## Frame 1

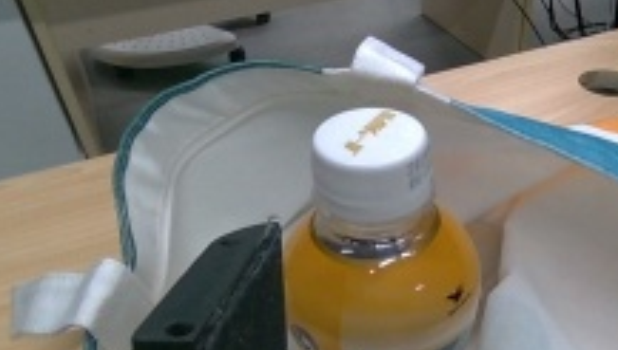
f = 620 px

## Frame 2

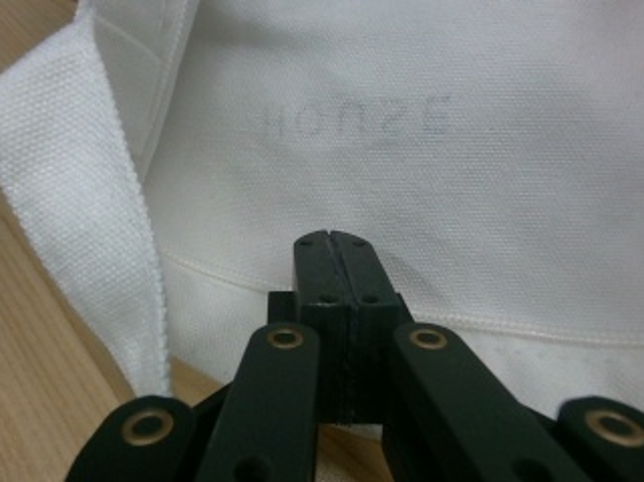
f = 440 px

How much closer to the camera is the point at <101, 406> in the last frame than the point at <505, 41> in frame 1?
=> 67.3 inches
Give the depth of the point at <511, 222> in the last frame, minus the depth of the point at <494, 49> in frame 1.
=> -69.3 inches
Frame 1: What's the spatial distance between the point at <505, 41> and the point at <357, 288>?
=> 70.7 inches
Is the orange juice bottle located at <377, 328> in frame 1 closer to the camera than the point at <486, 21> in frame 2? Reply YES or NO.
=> NO
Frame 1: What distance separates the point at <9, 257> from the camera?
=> 15.8 inches
